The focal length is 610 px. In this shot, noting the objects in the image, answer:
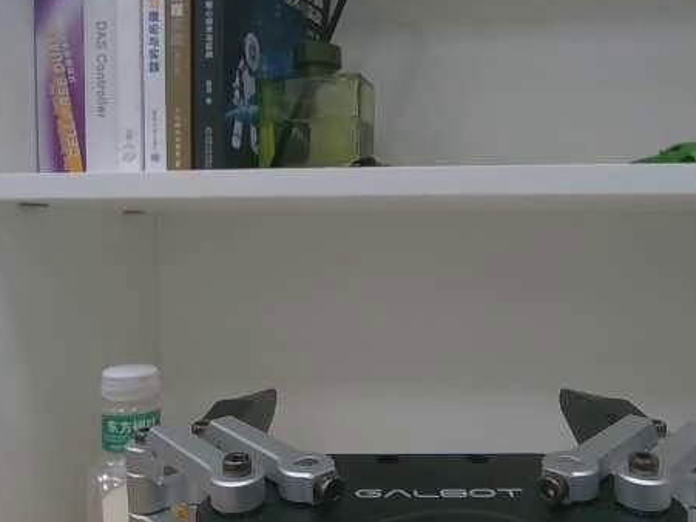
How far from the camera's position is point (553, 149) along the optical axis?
0.577 m

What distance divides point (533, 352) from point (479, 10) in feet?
1.114

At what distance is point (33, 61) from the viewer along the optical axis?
0.492 metres

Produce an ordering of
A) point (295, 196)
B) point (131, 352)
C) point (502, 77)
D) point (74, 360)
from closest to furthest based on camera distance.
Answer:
point (295, 196) → point (74, 360) → point (502, 77) → point (131, 352)

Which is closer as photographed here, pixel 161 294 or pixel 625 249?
pixel 625 249

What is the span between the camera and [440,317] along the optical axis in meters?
0.608

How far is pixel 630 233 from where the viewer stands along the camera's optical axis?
0.568m

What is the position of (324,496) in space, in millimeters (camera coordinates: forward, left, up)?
(127, 5, -49)

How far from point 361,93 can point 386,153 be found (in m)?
0.131

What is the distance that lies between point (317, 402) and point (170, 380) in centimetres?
16.4

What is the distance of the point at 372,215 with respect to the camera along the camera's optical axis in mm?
617

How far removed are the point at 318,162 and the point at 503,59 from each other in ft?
0.743

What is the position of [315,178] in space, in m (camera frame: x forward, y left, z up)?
(0.386, 0.021, 0.052)

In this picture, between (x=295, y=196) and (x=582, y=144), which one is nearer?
(x=295, y=196)

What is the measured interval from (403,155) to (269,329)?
228mm

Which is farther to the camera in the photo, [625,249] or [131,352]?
[131,352]

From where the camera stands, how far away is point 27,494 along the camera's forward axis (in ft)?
1.599

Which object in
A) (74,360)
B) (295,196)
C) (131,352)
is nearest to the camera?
(295,196)

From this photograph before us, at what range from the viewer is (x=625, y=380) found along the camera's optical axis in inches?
22.58

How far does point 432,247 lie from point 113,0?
0.348m

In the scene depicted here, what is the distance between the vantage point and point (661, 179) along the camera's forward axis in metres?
0.342

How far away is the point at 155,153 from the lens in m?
0.465

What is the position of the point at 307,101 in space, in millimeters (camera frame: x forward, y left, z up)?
(498, 33, 130)
